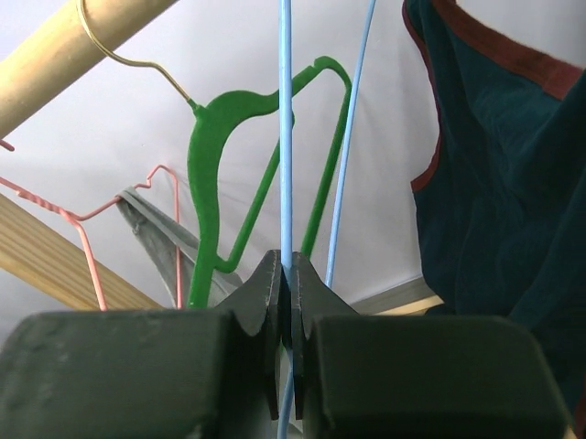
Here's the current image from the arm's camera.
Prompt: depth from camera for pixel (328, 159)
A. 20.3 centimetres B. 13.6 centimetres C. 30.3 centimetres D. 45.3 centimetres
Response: D. 45.3 centimetres

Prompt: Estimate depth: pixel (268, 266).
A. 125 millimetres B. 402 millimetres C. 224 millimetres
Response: A. 125 millimetres

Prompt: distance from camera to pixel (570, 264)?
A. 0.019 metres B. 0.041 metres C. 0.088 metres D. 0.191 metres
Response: D. 0.191 metres

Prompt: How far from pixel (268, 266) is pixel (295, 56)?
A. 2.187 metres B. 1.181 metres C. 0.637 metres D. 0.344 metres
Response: D. 0.344 metres

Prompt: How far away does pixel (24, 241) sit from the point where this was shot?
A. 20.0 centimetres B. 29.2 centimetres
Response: B. 29.2 centimetres

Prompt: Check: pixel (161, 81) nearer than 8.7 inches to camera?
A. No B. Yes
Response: A. No

